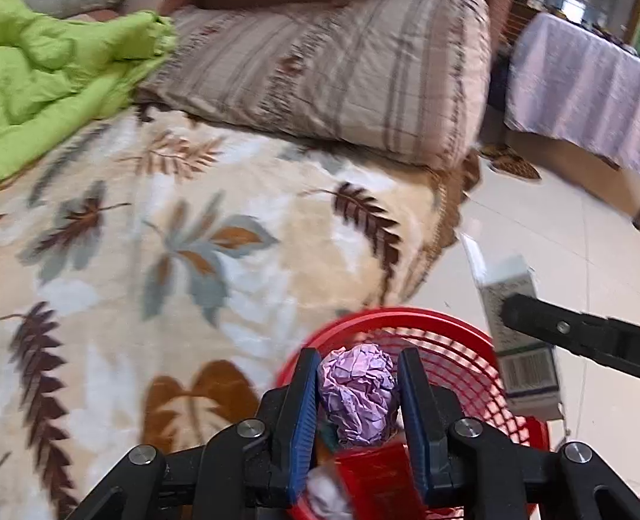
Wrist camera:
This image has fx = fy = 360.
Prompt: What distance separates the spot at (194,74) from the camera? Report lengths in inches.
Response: around 21.6 inches

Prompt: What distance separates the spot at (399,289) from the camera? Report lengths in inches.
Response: around 17.1 inches

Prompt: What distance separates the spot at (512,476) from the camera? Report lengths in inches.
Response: around 2.2 inches

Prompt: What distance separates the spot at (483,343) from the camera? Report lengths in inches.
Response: around 10.9 inches

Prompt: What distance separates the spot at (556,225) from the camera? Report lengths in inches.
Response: around 47.8 inches

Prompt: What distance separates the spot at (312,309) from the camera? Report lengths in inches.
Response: around 12.1 inches

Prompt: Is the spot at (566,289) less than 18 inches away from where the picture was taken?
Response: no

